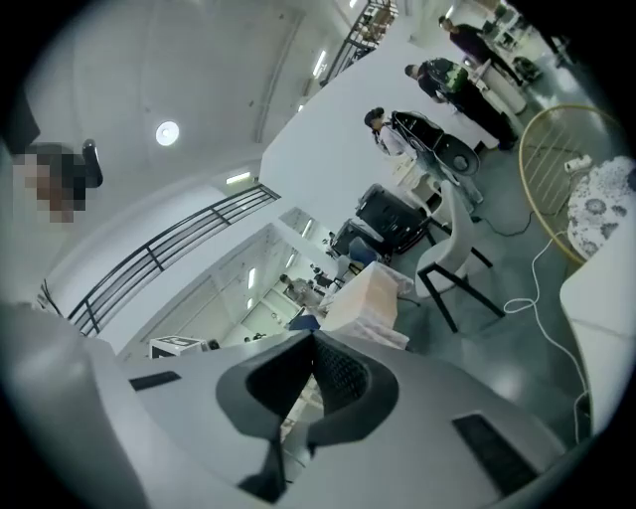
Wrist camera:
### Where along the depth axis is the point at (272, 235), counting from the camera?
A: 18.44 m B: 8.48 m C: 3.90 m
C

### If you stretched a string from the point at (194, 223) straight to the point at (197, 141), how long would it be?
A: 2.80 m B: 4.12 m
A

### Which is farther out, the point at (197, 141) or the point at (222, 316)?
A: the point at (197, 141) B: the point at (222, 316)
B

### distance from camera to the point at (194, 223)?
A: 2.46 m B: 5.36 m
A

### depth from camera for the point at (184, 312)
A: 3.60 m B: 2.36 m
B

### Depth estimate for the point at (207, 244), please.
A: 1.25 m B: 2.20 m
B

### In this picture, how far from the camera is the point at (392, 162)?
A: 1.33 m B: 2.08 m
B

